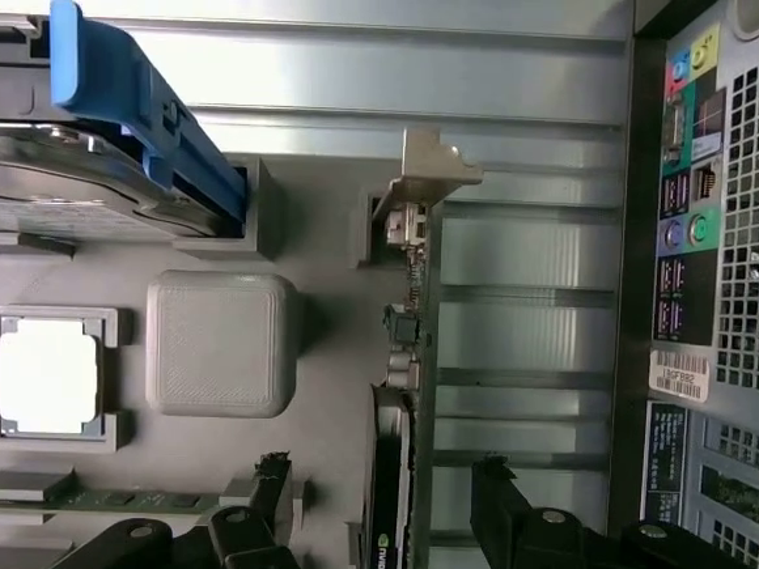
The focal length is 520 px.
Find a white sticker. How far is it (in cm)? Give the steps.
Position in the image: (675, 373)
Opposite edges: (676, 395), (682, 355)
Size in the image = √((682 − 676)² + (395 − 355)²) = 40 px
Real size ≈ 1.7 cm
Depth = focal length × real size / size in the image = 520 × 1.7 / 40 = 22.1 cm
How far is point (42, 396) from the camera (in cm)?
22.3
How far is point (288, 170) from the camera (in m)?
0.238
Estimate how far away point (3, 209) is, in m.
0.151
